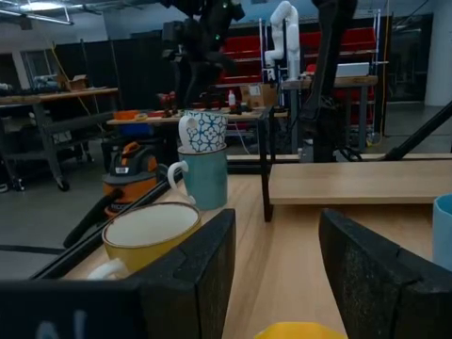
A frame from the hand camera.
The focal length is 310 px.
(1) Which side of the yellow mug at (145, 232) are the gripper jaws on in the image, right or left?
A: right B: left
Solution: A
(2) Does a 300 millimeters forward stroke of the gripper carry the fingertips past the yellow mug at (145, 232)?
A: No B: Yes
Solution: B
